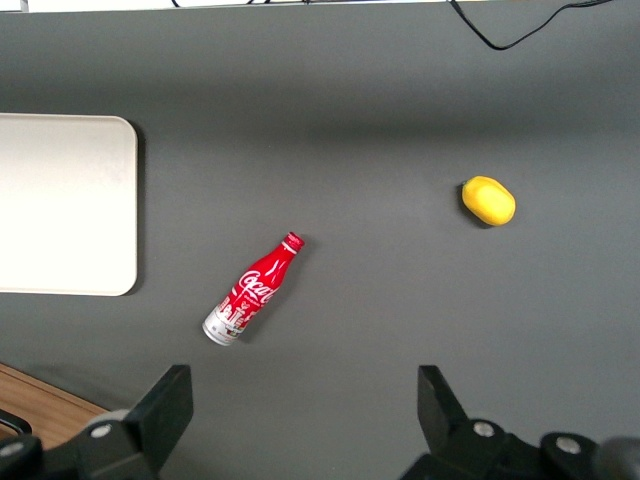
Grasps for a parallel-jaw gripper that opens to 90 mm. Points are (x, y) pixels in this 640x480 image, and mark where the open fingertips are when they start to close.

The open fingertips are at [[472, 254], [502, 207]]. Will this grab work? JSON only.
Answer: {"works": false, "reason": "finger_hits_object"}

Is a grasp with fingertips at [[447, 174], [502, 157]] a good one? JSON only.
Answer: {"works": false, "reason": "misses"}

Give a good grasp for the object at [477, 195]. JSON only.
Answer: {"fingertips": [[469, 220], [501, 181]]}

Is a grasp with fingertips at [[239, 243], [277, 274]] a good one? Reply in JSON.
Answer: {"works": false, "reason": "finger_hits_object"}

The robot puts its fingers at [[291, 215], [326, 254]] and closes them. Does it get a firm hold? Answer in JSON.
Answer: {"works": false, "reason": "slips"}

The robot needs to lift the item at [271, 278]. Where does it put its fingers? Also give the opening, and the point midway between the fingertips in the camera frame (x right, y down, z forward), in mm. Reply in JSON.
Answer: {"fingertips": [[239, 270], [276, 301]], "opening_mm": 72, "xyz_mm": [-98, 67, 568]}

